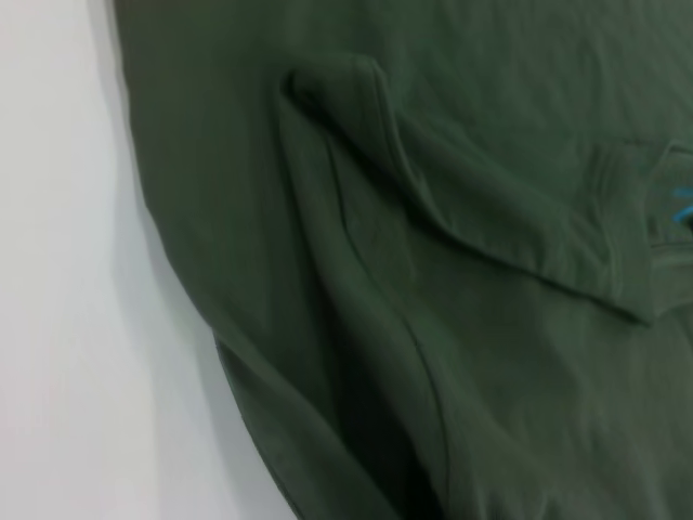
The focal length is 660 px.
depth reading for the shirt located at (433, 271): 25.9cm
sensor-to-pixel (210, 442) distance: 20.3cm
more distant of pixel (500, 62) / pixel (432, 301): pixel (500, 62)
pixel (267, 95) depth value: 25.1cm
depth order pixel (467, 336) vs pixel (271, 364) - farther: pixel (467, 336)
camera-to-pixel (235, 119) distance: 24.3cm
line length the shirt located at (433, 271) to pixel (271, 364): 8.0cm
